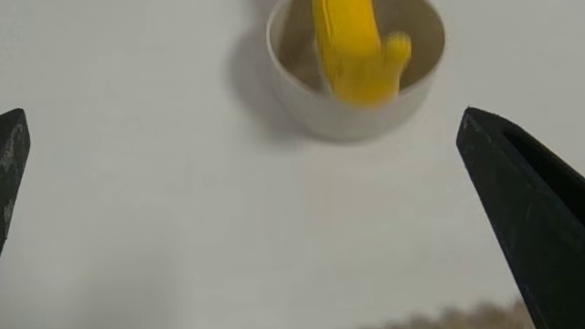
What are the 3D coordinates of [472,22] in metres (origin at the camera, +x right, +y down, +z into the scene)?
(0.133, -0.108, 0.467)

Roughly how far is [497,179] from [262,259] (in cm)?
26.7

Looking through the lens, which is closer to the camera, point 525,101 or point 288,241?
point 288,241

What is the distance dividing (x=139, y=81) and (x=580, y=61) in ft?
1.04

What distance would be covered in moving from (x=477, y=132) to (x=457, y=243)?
26.8 cm

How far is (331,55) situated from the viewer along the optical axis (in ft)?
1.13

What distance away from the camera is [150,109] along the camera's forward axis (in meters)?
0.43

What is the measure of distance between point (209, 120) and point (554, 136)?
0.745ft

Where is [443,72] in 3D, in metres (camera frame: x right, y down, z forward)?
(0.105, -0.066, 0.441)

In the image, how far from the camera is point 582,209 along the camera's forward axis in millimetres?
96

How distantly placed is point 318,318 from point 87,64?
265mm

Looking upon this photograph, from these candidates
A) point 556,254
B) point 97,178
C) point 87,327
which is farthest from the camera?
point 97,178

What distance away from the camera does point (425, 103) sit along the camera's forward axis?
0.43 m

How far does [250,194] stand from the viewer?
391 mm

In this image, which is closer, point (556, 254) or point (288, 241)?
point (556, 254)

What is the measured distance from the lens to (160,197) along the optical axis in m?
0.39

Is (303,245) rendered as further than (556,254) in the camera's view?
Yes

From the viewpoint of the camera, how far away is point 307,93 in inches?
14.29

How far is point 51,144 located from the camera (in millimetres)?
410

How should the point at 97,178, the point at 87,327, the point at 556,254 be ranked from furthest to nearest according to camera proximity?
the point at 97,178
the point at 87,327
the point at 556,254

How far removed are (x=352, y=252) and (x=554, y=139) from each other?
155 millimetres

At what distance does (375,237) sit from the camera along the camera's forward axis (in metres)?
0.38

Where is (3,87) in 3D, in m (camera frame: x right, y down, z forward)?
(-0.231, -0.061, 0.439)
